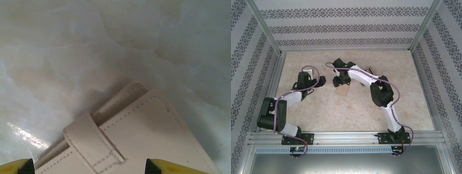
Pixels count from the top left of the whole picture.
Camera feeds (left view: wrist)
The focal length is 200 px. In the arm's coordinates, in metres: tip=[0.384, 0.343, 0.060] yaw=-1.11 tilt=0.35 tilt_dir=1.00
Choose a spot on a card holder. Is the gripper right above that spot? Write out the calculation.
Card holder: at (138, 142)
Spot straight below the gripper: (98, 143)
Gap right in the picture ≈ 0.025 m
Gap up in the picture ≈ 0.001 m
Picture right, in the arm's axes = (cos(yaw), sin(yaw)) = (cos(-1.11), sin(-1.11)) = (0.445, -0.896)
Picture up, in the arm's axes = (-sin(yaw), cos(yaw)) = (0.896, 0.445)
Move = gap right · picture right + gap up · picture up = 0.025 · (0.445, -0.896) + 0.001 · (0.896, 0.445) = (0.012, -0.022) m
Goal = tip + move = (0.384, 0.343) + (0.012, -0.022) = (0.396, 0.321) m
Distance to move = √(0.012² + (-0.022)²) = 0.025 m
Lined up (within 0.02 m)? 0.025 ≥ 0.02, so no
